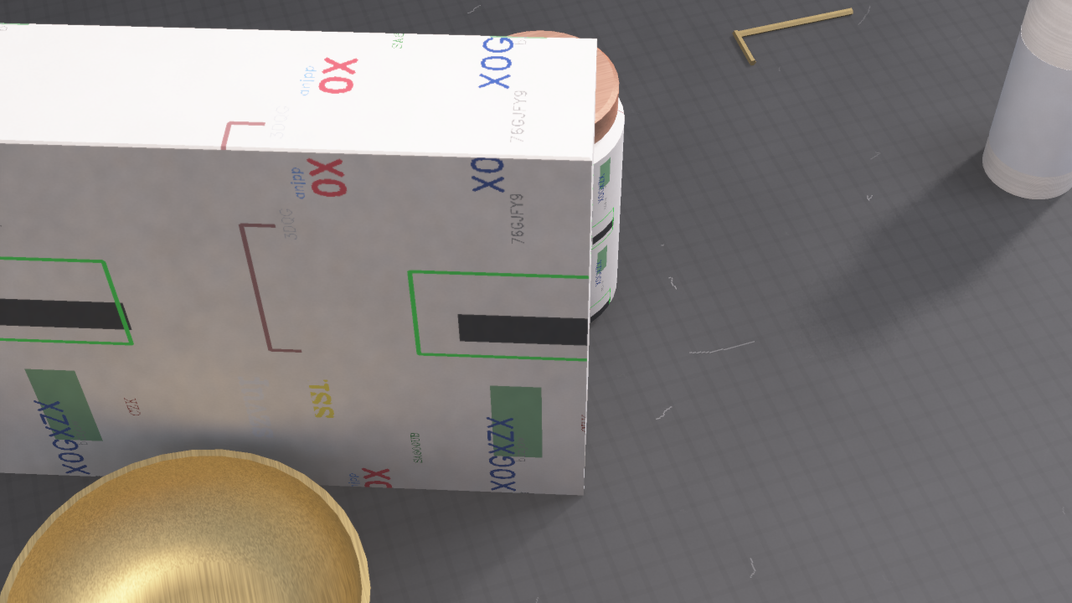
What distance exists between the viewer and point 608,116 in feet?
1.919

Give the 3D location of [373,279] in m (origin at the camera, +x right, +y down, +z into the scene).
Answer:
(-0.055, -0.008, 0.518)

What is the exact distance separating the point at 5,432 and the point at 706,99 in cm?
36.8

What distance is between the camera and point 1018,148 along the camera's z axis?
0.700 metres

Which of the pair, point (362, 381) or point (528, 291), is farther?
point (362, 381)

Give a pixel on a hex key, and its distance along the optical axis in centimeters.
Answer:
[782, 26], 79.5 centimeters

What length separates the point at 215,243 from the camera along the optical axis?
50.8 cm

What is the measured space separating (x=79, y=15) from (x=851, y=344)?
440mm

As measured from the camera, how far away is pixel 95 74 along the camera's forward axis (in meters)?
0.496

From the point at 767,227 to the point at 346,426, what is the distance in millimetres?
232

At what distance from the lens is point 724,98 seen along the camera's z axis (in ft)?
2.508

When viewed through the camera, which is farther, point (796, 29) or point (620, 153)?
point (796, 29)

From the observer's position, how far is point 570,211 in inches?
19.19

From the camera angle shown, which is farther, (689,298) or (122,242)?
(689,298)

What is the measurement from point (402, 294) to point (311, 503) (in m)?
0.105

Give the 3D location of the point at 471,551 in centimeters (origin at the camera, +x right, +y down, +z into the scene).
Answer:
(-2.5, 9.8, 60.1)

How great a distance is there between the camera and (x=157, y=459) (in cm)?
58.5

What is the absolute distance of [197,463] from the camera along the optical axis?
58.8 cm
